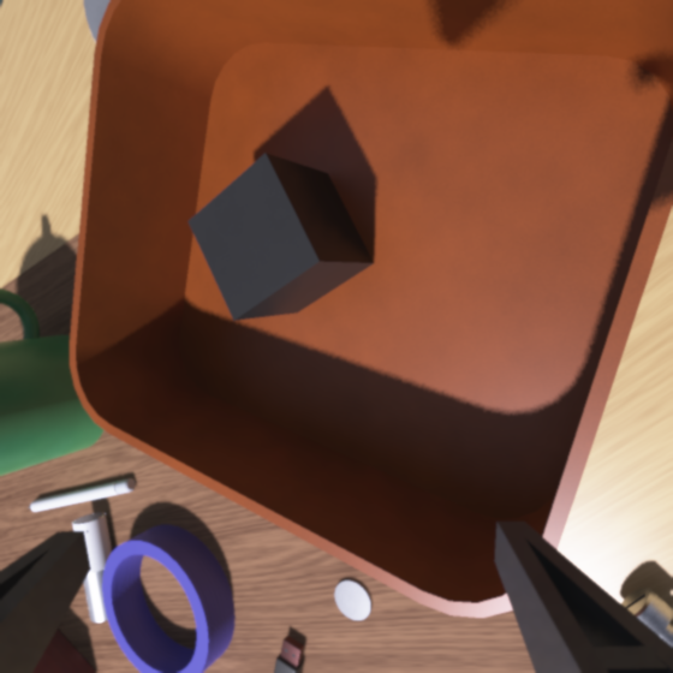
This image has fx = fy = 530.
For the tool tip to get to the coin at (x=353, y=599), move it 1.6cm to the right, 15.2cm down and 15.8cm forward.
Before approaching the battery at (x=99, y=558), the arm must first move 15.9cm to the left and 18.8cm down.
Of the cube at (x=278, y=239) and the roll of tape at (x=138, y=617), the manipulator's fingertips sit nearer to the cube.
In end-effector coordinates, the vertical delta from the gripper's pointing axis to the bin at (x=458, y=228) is 4.1cm up.
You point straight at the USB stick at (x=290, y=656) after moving 2.0cm to the left and 19.9cm down.
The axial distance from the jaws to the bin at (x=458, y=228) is 16.1cm.
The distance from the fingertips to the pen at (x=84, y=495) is 34.4cm.
